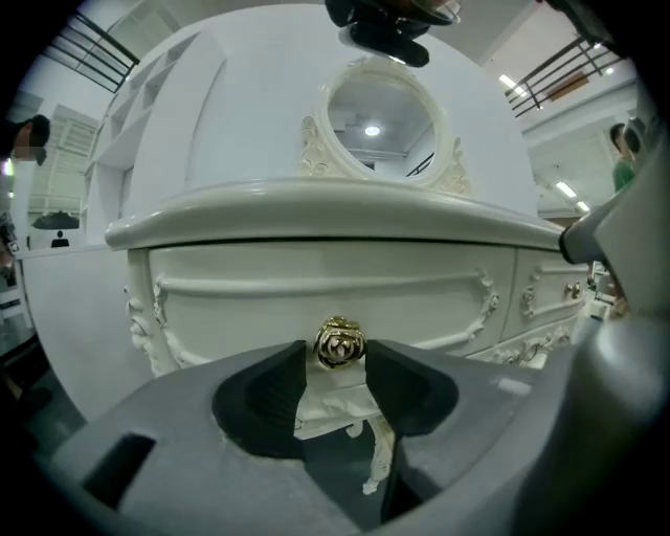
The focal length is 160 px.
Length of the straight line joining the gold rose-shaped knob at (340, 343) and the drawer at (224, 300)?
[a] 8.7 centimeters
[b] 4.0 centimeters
[a]
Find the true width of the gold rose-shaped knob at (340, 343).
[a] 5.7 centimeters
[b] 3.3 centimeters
[b]
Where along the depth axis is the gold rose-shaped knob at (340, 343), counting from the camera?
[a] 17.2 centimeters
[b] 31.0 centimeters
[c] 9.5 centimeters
[c]
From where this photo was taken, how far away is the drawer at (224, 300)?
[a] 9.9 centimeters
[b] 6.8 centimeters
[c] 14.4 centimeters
[a]
